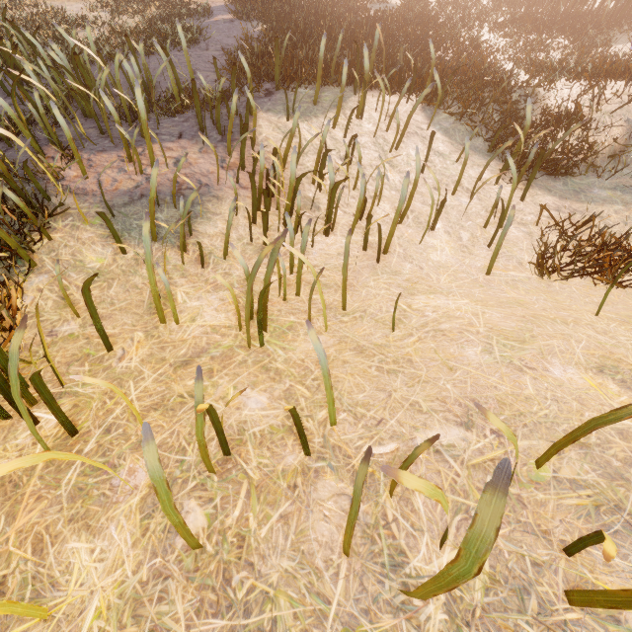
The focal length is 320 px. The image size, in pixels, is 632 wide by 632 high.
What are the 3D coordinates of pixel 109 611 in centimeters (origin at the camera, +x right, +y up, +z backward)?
(-97, -139, -149)

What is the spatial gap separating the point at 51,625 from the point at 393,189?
6.03 m

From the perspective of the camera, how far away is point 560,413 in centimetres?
204

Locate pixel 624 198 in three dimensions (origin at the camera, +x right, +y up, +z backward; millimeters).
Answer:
(5089, 1930, -5211)

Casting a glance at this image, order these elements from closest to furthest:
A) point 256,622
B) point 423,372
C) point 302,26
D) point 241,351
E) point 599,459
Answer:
point 256,622
point 599,459
point 423,372
point 241,351
point 302,26

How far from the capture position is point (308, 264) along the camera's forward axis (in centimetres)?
283

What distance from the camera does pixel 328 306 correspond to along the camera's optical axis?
3.56 meters

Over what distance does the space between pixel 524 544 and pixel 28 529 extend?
2.59 meters

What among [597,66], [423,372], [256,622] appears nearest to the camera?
[256,622]

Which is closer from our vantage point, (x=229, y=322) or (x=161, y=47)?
(x=229, y=322)

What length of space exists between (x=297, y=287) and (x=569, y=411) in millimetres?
2588

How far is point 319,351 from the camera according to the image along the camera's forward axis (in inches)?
77.9

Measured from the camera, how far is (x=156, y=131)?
5.16 metres

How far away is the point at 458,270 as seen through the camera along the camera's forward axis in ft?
14.1

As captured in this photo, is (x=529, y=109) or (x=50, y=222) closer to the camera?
(x=50, y=222)

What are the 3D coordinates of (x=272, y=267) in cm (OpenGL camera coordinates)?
(-38, 43, -276)

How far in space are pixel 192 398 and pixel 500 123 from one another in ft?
24.8

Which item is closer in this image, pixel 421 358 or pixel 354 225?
pixel 421 358

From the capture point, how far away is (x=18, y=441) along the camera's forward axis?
2080mm

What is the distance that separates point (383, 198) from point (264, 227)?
7.83 feet

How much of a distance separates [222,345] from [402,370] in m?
1.66

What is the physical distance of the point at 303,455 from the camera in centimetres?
202

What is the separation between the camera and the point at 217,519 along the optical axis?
1758mm
